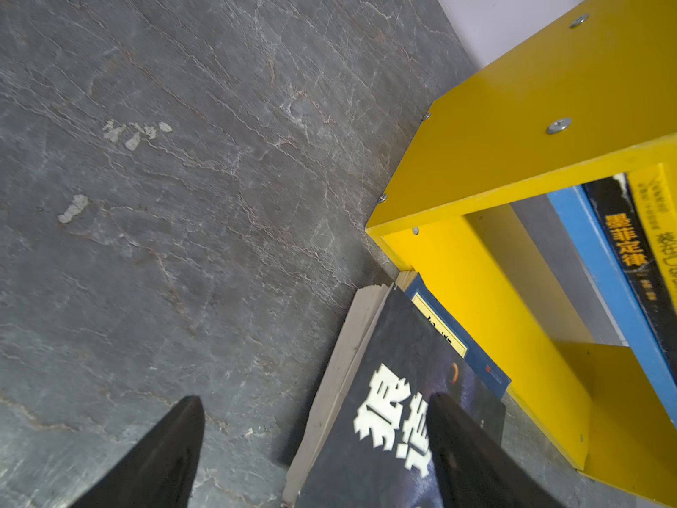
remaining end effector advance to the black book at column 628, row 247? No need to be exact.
About 3 inches along the axis.
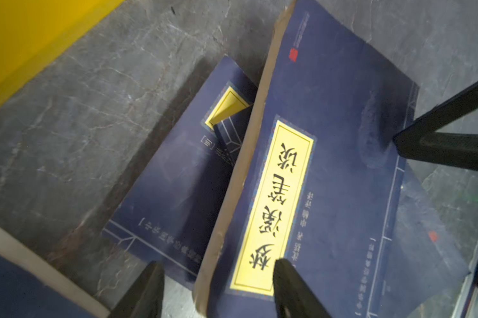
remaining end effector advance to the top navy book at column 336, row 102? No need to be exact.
About 3 inches along the axis.
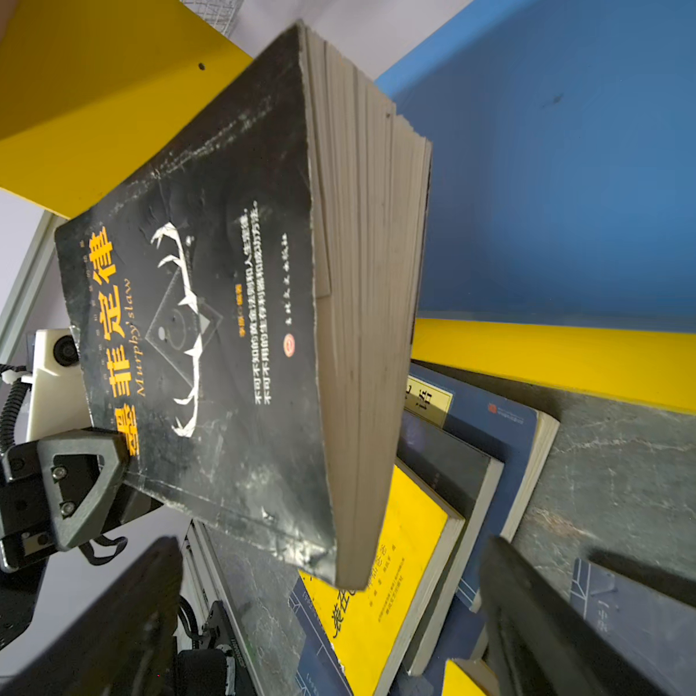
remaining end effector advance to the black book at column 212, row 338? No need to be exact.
About 3 inches along the axis.
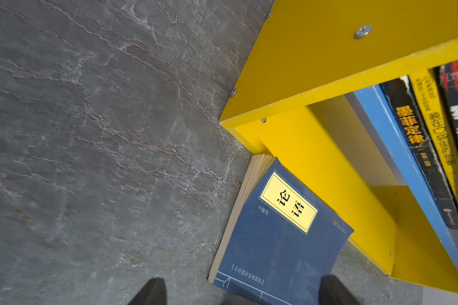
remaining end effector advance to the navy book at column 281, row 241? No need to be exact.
About 5 inches along the axis.
